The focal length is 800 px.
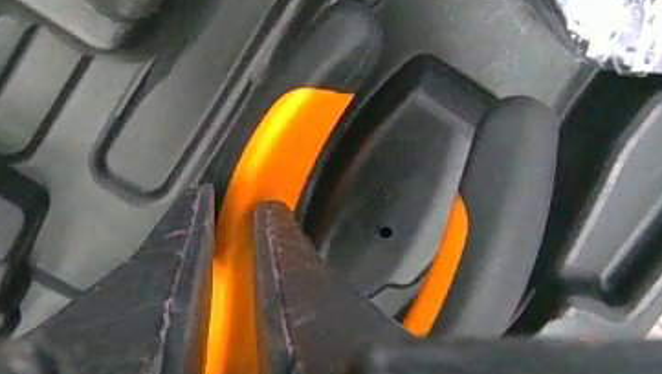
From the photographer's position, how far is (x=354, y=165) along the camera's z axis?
0.502 ft

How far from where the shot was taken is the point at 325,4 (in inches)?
5.68

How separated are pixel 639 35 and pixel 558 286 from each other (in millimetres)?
49

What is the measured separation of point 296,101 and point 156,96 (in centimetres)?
3.3

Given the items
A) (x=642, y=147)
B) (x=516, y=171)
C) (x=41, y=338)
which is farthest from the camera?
(x=642, y=147)

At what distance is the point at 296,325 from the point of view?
3.43 inches

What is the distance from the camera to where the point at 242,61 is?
155 millimetres

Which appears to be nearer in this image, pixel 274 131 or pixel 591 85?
pixel 274 131

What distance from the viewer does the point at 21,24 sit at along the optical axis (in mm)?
149

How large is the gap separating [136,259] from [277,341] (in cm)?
3.2

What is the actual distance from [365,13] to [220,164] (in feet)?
0.127

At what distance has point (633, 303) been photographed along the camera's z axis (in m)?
0.156

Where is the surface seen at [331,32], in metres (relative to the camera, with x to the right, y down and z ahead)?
(0.000, -0.027, 0.139)

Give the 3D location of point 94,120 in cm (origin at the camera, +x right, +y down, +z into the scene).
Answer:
(-4.8, -1.4, 15.7)

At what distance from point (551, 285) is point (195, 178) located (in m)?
0.073

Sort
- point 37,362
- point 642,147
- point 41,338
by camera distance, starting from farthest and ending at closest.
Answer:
point 642,147 > point 41,338 > point 37,362

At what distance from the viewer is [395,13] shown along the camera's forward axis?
15.1cm

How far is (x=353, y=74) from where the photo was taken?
0.462ft

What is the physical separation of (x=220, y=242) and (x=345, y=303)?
0.163 ft

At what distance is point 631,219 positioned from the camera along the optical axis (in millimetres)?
155

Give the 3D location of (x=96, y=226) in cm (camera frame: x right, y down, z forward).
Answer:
(-4.9, 0.8, 16.3)

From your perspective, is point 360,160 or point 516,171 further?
point 360,160

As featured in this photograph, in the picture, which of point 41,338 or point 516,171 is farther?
point 516,171
